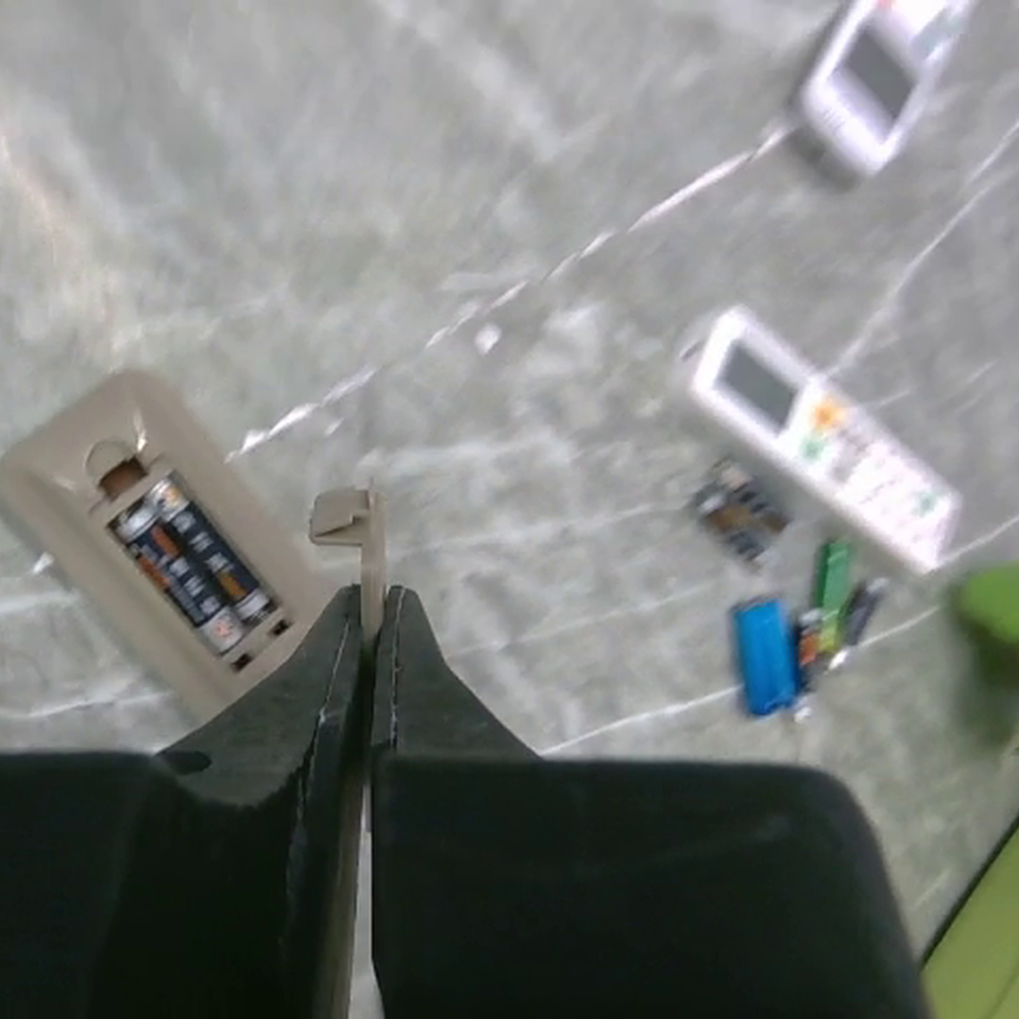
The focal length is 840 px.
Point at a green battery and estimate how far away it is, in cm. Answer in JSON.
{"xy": [837, 553], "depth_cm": 33.3}
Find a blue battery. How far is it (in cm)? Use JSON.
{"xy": [761, 620], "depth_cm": 31.3}
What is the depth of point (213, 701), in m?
0.215
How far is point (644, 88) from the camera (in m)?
0.297
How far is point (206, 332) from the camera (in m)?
0.232
